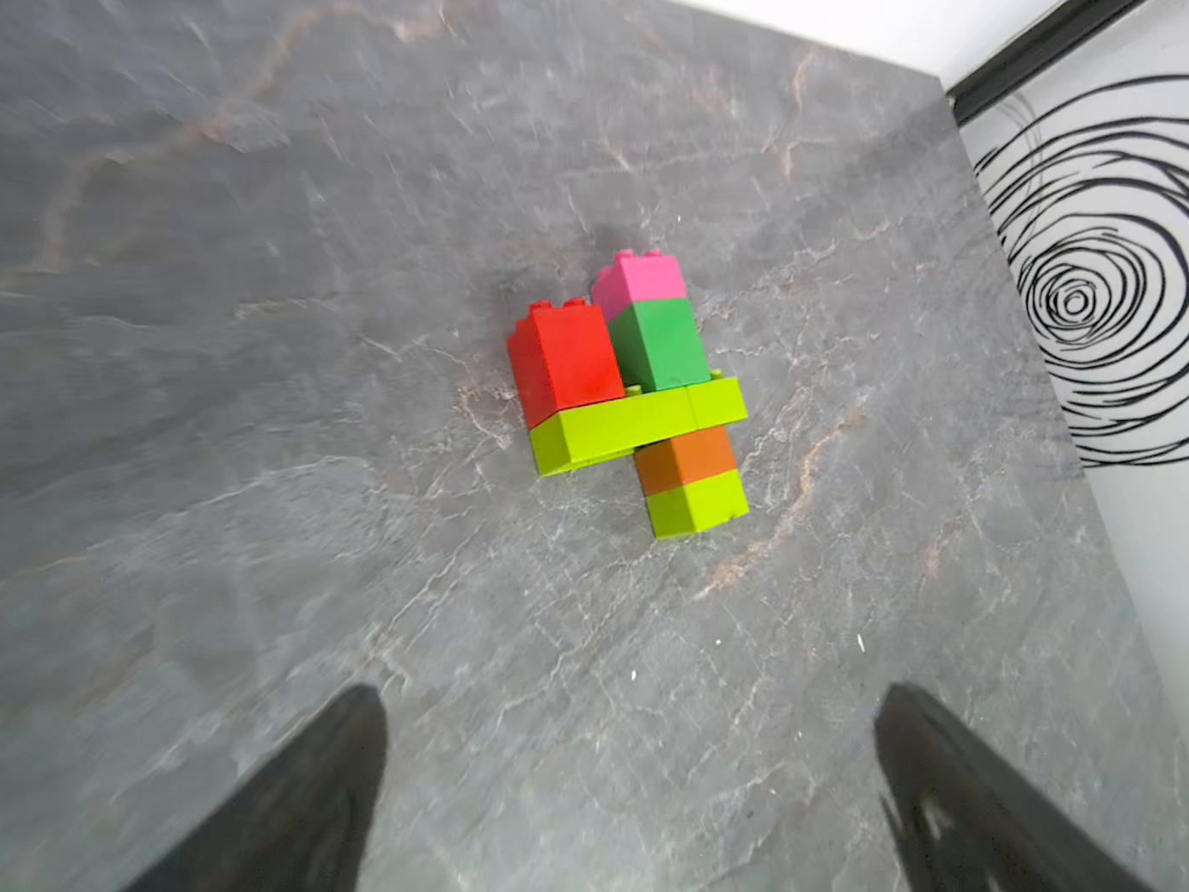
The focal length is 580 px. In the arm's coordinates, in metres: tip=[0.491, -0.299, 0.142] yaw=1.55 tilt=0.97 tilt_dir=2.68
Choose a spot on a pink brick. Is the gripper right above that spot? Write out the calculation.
Pink brick: pixel (645, 277)
Where the gripper would land: (427, 677)
Gap right in the picture ≈ 0.067 m
Gap up in the picture ≈ 0.154 m
Picture right, in the arm's axes = (cos(yaw), sin(yaw)) = (cos(1.55), sin(1.55)) = (0.021, 1.000)
Picture up, in the arm's axes = (-sin(yaw), cos(yaw)) = (-1.000, 0.021)
Move = gap right · picture right + gap up · picture up = 0.067 · (0.021, 1.000) + 0.154 · (-1.000, 0.021) = (-0.153, 0.070) m
New position = tip + move = (0.491, -0.299) + (-0.153, 0.070) = (0.338, -0.229) m
Length of the move = √((-0.153)² + 0.070²) = 0.168 m
Lined up (within 0.02 m)? 0.168 ≥ 0.02, so no
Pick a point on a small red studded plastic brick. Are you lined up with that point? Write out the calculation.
Small red studded plastic brick: pixel (564, 366)
Where the gripper would land: (427, 677)
Gap right in the picture ≈ 0.031 m
Gap up in the picture ≈ 0.106 m
Picture right, in the arm's axes = (cos(yaw), sin(yaw)) = (cos(1.55), sin(1.55)) = (0.021, 1.000)
Picture up, in the arm's axes = (-sin(yaw), cos(yaw)) = (-1.000, 0.021)
Move = gap right · picture right + gap up · picture up = 0.031 · (0.021, 1.000) + 0.106 · (-1.000, 0.021) = (-0.105, 0.033) m
New position = tip + move = (0.491, -0.299) + (-0.105, 0.033) = (0.386, -0.266) m
Length of the move = √((-0.105)² + 0.033²) = 0.110 m
Lined up (within 0.02 m)? 0.110 ≥ 0.02, so no
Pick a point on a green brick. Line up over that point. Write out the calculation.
Green brick: pixel (656, 331)
Where the gripper would land: (427, 677)
Gap right in the picture ≈ 0.073 m
Gap up in the picture ≈ 0.131 m
Picture right, in the arm's axes = (cos(yaw), sin(yaw)) = (cos(1.55), sin(1.55)) = (0.021, 1.000)
Picture up, in the arm's axes = (-sin(yaw), cos(yaw)) = (-1.000, 0.021)
Move = gap right · picture right + gap up · picture up = 0.073 · (0.021, 1.000) + 0.131 · (-1.000, 0.021) = (-0.129, 0.076) m
New position = tip + move = (0.491, -0.299) + (-0.129, 0.076) = (0.362, -0.223) m
Length of the move = √((-0.129)² + 0.076²) = 0.150 m
Already lined up (within 0.02 m)? 0.150 ≥ 0.02, so no
